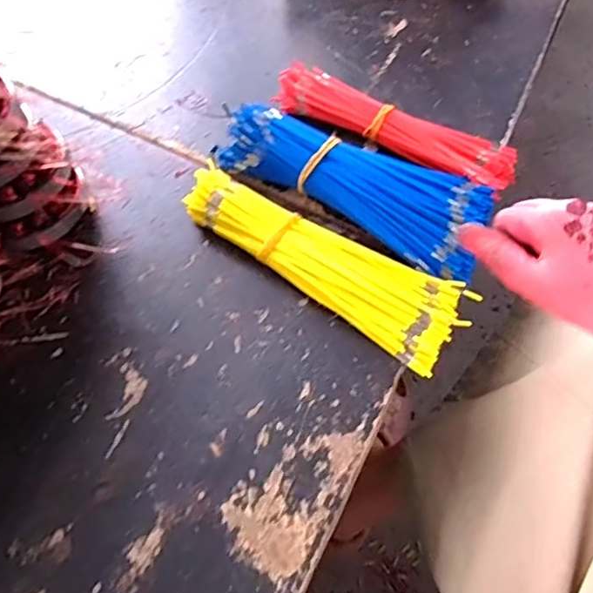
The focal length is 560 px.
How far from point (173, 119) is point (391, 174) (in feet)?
0.73

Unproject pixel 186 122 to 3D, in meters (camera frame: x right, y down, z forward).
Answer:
(-0.105, -0.169, 0.538)

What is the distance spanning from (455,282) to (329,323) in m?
0.10

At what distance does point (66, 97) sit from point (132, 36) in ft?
0.36

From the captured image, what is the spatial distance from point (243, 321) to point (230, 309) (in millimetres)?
16

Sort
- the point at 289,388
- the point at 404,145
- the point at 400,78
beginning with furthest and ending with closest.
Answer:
1. the point at 400,78
2. the point at 404,145
3. the point at 289,388

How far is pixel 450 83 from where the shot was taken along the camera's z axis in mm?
562

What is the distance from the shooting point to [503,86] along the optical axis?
0.56 meters

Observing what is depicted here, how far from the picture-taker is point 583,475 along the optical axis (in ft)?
1.33

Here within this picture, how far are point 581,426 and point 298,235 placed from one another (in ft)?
0.86

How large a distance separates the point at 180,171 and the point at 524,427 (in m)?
0.37

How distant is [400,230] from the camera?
0.45 m

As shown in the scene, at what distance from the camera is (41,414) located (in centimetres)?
41.3

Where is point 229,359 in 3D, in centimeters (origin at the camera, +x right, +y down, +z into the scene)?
(-4.7, 4.4, 42.4)

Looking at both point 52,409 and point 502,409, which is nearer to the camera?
point 52,409

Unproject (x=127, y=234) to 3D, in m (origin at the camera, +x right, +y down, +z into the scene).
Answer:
(-0.138, -0.053, 0.480)

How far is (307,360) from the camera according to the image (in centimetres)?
42.0

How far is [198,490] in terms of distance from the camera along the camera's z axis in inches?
15.09

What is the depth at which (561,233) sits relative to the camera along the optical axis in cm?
33.4

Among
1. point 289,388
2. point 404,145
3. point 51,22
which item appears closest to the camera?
point 289,388

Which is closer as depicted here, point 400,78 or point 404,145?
point 404,145

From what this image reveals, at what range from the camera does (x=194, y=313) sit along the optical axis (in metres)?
0.45

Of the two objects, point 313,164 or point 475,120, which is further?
point 475,120
